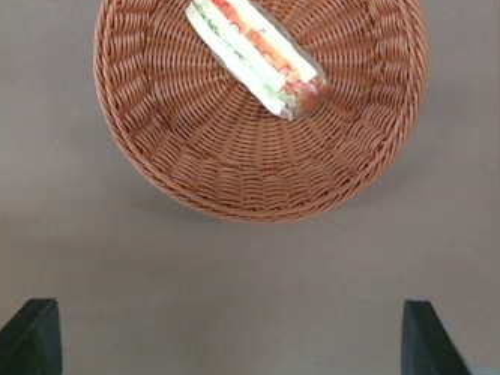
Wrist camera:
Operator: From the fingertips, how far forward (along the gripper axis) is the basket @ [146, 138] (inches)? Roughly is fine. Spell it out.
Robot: Fifteen inches.
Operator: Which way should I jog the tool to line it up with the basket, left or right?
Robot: Left.
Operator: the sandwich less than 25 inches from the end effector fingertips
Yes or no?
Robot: Yes.
